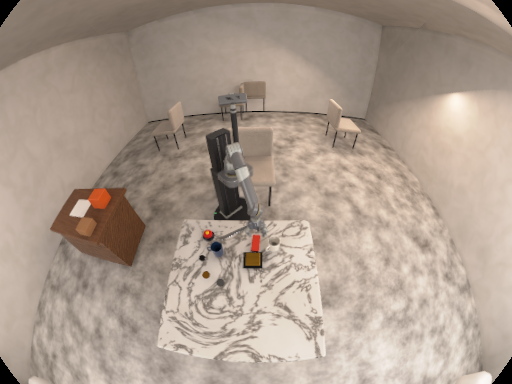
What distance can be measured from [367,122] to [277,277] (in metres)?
5.680

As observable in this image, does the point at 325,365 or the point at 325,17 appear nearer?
the point at 325,365

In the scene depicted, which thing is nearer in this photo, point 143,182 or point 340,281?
point 340,281

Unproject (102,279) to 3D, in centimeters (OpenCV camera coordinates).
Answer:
(-207.6, 118.4, 166.2)

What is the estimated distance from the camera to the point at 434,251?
177.3cm

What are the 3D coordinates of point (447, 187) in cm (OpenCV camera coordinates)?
(351.5, -8.3, 204.4)

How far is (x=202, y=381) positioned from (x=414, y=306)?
2509 mm

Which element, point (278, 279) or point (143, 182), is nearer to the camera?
point (278, 279)

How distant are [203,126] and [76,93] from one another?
10.976 ft

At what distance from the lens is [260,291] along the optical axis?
43.38 inches

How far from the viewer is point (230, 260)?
1.267 m

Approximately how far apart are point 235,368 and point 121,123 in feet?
18.384

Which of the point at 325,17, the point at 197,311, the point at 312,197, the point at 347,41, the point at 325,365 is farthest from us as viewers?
the point at 347,41

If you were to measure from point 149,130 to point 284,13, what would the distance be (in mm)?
4939

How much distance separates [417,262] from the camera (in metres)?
1.727

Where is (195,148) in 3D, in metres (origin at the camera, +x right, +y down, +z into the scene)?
(-1.286, -0.924, 3.682)

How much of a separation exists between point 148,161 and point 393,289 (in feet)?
15.675

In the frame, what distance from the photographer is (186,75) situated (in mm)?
4188

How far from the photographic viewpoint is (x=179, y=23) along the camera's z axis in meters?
3.039

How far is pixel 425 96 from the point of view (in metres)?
2.256

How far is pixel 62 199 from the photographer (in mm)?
2088

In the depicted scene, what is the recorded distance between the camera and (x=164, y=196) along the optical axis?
272.1 centimetres

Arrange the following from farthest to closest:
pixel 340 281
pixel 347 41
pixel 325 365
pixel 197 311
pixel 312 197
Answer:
pixel 347 41 → pixel 312 197 → pixel 340 281 → pixel 325 365 → pixel 197 311
